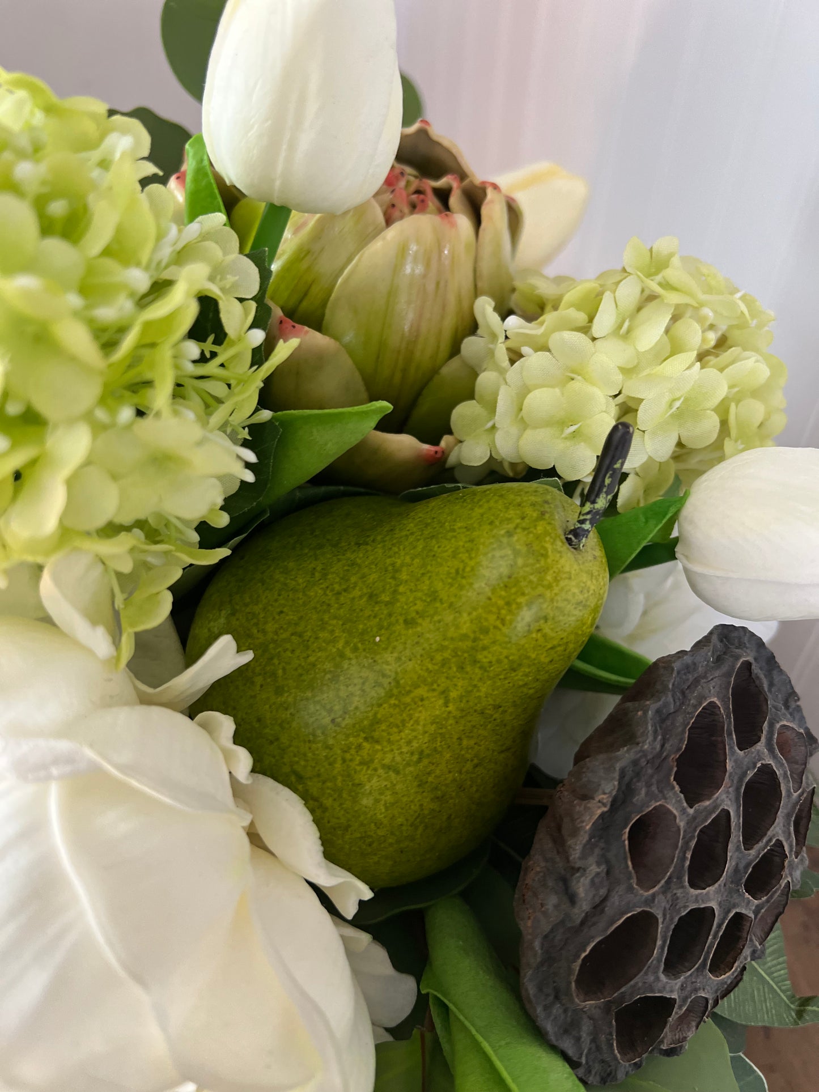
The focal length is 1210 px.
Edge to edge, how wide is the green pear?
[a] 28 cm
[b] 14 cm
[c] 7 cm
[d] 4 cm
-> c
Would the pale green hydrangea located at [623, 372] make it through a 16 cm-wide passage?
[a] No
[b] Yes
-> b
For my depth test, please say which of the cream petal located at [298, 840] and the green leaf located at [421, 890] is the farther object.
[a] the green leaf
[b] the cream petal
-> a
